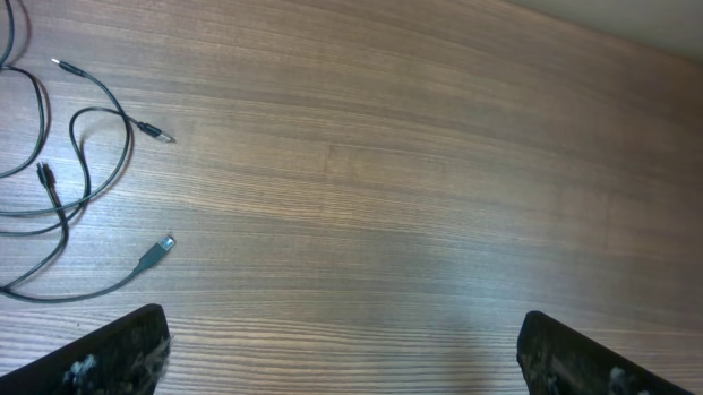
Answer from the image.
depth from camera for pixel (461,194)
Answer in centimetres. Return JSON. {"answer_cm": 52.2}
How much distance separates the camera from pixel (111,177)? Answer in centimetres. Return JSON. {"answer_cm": 39.3}
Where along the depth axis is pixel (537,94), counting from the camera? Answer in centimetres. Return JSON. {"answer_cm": 58.1}
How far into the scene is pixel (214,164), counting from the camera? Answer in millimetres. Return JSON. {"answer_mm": 430}
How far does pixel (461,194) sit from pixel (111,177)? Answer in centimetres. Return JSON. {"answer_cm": 43.6}
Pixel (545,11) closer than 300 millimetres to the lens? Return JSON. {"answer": false}
